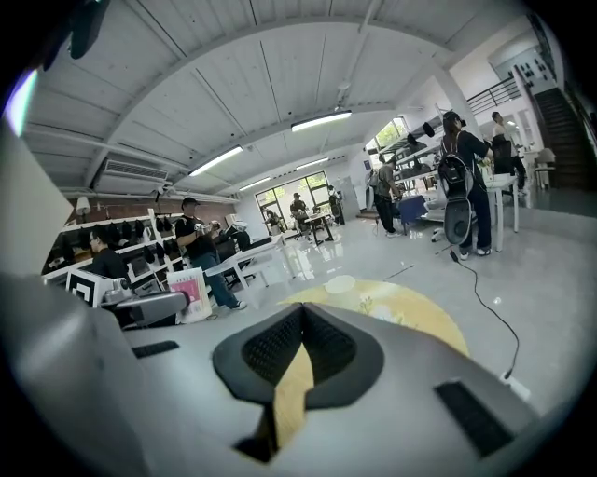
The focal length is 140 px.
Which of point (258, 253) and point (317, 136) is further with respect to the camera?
point (317, 136)

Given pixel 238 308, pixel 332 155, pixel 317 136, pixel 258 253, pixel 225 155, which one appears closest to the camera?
pixel 258 253

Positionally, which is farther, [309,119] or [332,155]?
[332,155]

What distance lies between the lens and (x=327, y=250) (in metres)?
3.177

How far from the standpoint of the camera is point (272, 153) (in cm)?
359.3

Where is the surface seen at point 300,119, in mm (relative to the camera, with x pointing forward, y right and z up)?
(2366, -57, 2335)

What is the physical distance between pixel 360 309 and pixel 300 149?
461.2 centimetres

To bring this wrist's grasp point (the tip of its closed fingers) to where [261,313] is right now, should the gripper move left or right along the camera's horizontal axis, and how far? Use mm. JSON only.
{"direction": "left", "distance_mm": 532}

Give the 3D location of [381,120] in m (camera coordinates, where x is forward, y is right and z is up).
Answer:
(2.892, 2.092, 3.115)

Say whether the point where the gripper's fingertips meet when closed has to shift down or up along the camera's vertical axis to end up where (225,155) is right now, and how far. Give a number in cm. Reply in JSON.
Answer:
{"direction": "up", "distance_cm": 154.7}

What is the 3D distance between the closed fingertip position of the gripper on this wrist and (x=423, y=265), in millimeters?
1964

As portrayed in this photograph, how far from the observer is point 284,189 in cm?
482.1

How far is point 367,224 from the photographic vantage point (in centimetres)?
416.7

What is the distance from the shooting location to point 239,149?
2233mm

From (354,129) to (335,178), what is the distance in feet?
6.303

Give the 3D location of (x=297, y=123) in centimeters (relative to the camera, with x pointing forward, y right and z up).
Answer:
(211.9, -11.7, 199.9)

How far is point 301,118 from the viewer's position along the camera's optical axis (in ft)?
7.748

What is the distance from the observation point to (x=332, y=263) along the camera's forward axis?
2.444m

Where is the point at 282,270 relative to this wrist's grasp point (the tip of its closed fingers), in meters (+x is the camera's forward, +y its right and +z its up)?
(1.584, -0.257, -0.380)

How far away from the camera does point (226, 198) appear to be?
4.406m

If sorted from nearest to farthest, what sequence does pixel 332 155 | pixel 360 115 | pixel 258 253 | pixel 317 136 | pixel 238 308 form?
1. pixel 258 253
2. pixel 238 308
3. pixel 360 115
4. pixel 317 136
5. pixel 332 155

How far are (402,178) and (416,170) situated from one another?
54.8cm

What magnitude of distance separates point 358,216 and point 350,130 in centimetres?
312.4

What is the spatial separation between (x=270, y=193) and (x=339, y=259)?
3.503m

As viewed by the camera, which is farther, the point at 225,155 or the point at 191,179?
the point at 191,179

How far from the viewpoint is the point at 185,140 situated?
1702 mm

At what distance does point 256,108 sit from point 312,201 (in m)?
3.492
